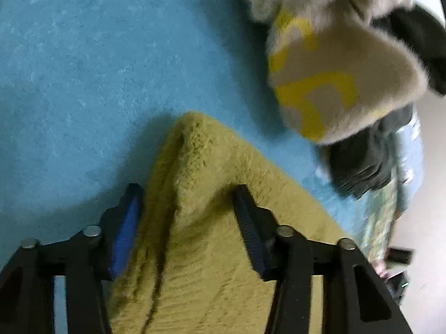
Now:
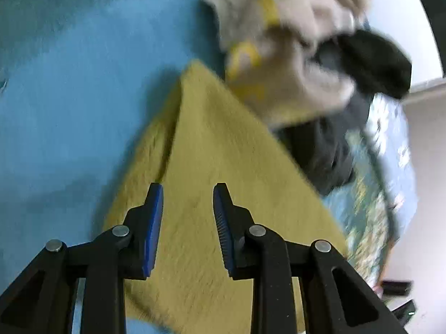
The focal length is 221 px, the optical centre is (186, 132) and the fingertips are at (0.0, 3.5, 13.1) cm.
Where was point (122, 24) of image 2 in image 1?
out of view
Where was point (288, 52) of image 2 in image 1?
[350, 29]
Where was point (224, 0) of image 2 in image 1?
out of view
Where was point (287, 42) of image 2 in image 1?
[347, 16]
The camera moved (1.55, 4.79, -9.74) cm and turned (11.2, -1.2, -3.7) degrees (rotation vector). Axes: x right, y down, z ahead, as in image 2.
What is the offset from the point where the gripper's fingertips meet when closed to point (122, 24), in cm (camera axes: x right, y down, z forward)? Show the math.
Match in image 1: out of view, so can't triangulate
Depth ≈ 21.9 cm
Right of the camera ≈ -7.2 cm
Down from the camera ≈ -12.1 cm
From the fingertips = (right, down, depth) − fingertips = (-7.2, -12.1, 21.9) − (0.0, 3.5, 13.1) = (-7.2, -15.6, 8.8) cm
Between the fingers? no
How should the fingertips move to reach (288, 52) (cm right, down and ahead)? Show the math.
Match in image 1: (350, 29)
Lens distortion: too large to triangulate
Depth ≈ 18.8 cm
Right of the camera ≈ 9.9 cm
Down from the camera ≈ -7.8 cm
From the fingertips = (right, down, depth) − fingertips = (9.9, -7.8, 18.8) − (0.0, 3.5, 13.1) = (9.9, -11.3, 5.7) cm
Between the fingers? no
